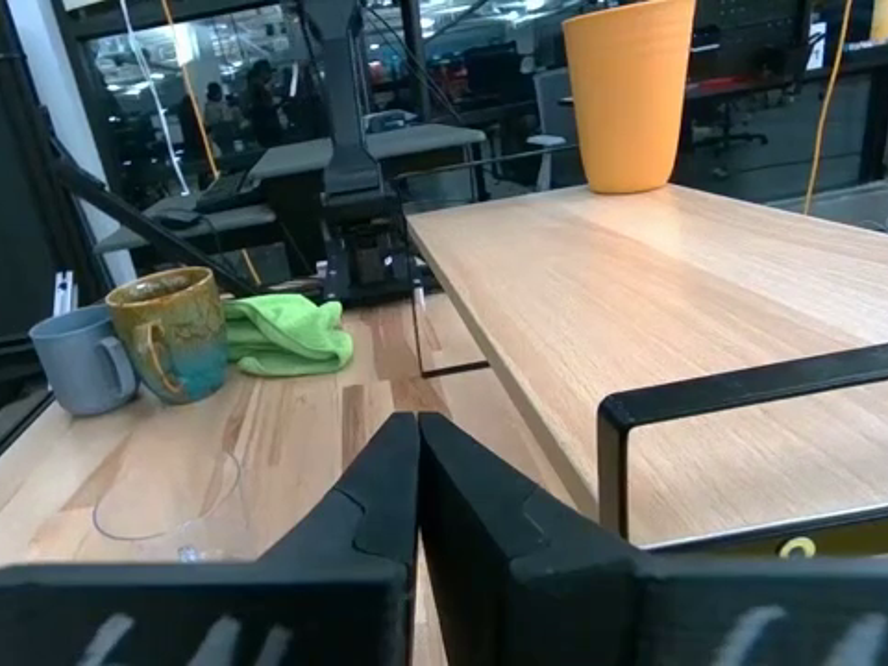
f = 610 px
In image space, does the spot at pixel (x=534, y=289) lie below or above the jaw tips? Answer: above
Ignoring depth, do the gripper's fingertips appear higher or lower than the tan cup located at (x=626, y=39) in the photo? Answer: lower
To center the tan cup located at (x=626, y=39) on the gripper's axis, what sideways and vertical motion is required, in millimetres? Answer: right 163 / up 99
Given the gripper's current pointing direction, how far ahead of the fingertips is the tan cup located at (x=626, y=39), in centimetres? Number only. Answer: 35.1
